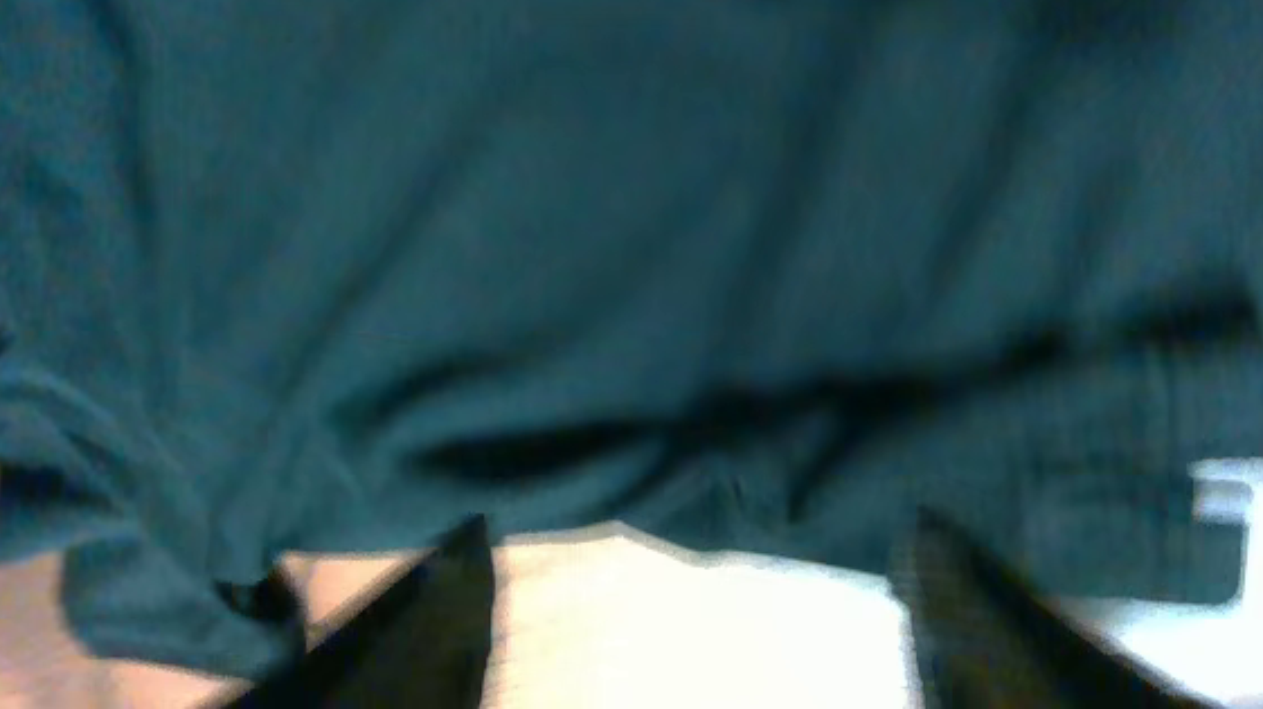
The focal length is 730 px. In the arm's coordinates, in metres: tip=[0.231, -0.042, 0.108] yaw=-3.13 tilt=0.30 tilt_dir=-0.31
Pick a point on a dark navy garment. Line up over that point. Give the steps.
Dark navy garment: at (753, 223)
Going straight down, the gripper lands at: (817, 292)
Offset right in the image ~ -0.019 m
Offset up in the image ~ 0.018 m
Image right, in the arm's axes = (cos(yaw), sin(yaw)) = (cos(-3.13), sin(-3.13)) = (-1.000, -0.012)
Image up, in the arm's axes = (-sin(yaw), cos(yaw)) = (0.012, -1.000)
Move = offset right * image right + offset up * image up = -0.019 * (-1.000, -0.012) + 0.018 * (0.012, -1.000) = (0.019, -0.018) m
Target = tip + move = (0.231, -0.042) + (0.019, -0.018) = (0.250, -0.060) m
Length of the move = sqrt(0.019**2 + (-0.018)**2) = 0.026 m
Lined up already (within 0.02 m)? 0.026 >= 0.02, so no
